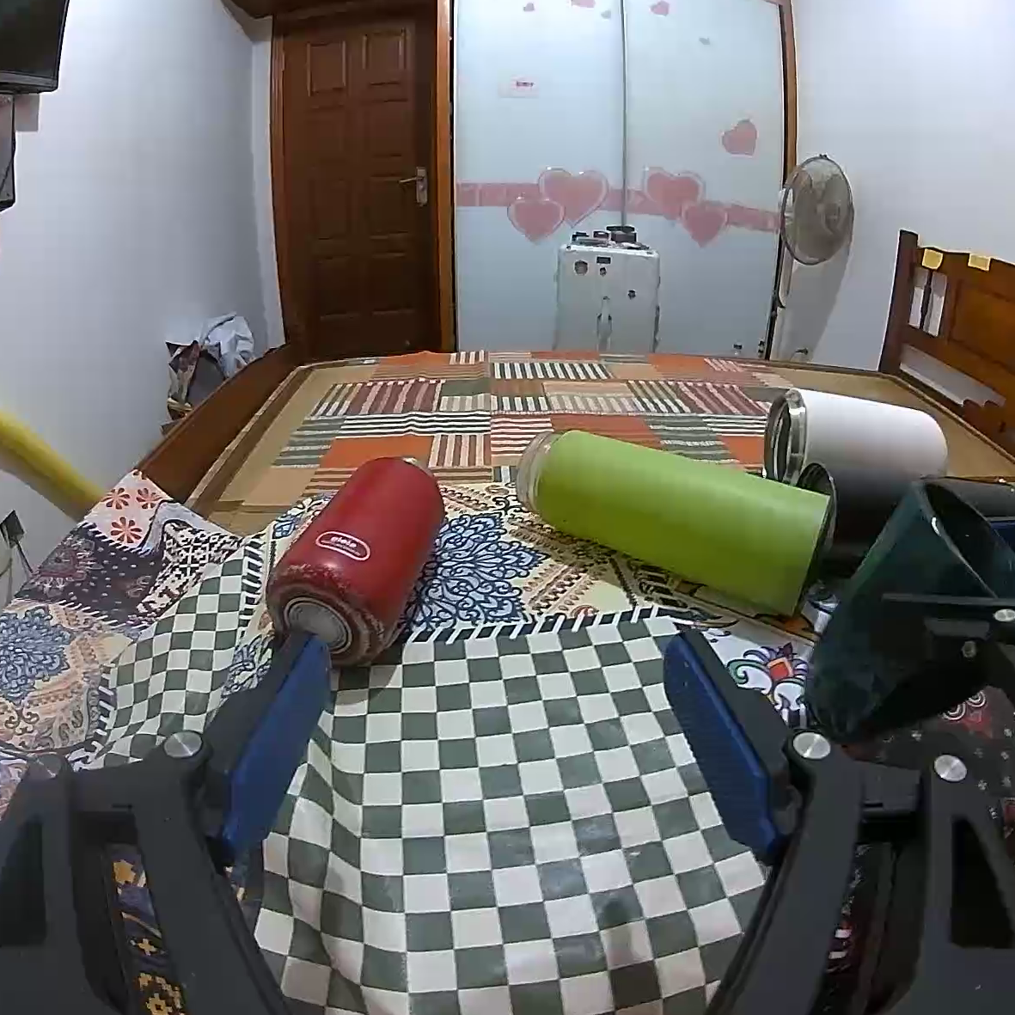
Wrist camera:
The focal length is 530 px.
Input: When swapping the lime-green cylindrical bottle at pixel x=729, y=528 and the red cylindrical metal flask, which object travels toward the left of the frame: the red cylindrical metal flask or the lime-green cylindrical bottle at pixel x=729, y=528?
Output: The lime-green cylindrical bottle.
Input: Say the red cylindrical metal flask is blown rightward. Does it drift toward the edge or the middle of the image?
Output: The middle.
